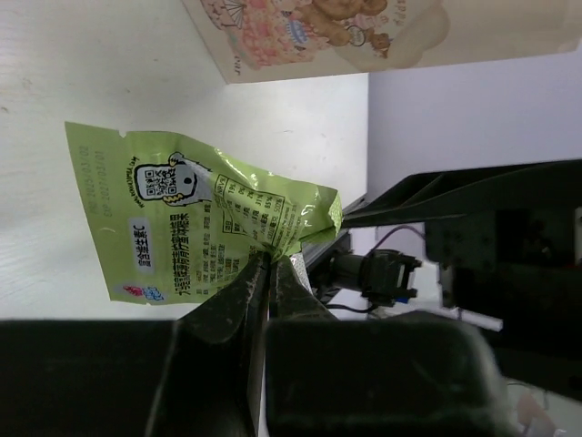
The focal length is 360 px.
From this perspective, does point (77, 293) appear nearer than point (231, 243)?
No

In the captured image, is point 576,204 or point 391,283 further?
point 391,283

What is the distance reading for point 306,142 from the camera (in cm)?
50.9

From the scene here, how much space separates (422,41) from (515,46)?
54 mm

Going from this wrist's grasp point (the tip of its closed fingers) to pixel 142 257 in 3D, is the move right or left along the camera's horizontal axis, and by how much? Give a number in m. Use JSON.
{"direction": "left", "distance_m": 0.057}

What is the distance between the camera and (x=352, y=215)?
7.68 inches

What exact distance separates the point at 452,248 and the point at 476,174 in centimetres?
4.9

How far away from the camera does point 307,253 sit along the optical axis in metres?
0.549

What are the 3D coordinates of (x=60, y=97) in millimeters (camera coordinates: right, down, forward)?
(-136, -75, 214)

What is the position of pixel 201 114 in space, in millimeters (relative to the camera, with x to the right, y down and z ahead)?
(-74, -97, 320)

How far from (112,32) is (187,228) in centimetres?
17.7

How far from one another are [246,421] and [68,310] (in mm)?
204

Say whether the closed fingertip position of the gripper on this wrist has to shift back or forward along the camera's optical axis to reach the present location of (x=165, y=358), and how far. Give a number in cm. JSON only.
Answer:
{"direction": "back", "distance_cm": 11.6}

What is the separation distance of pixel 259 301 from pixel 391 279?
1.602 feet

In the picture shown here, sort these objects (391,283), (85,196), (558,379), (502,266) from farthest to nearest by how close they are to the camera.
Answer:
(391,283) > (502,266) > (558,379) > (85,196)

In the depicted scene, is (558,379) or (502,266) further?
(502,266)

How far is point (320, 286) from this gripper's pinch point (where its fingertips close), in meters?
0.470

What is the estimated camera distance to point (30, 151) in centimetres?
20.3

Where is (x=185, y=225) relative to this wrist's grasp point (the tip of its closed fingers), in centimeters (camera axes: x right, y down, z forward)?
(-3.5, -1.5, -0.3)

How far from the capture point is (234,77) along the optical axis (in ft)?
1.109

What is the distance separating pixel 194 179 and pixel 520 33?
204mm

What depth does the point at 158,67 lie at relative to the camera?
275 mm

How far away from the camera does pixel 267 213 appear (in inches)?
5.27

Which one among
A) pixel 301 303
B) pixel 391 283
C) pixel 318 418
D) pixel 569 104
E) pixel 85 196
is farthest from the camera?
pixel 569 104

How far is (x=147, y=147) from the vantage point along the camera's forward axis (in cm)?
13.4

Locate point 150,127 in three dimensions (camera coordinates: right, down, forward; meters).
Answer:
(-0.103, -0.073, 0.275)

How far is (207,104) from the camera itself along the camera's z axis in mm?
326
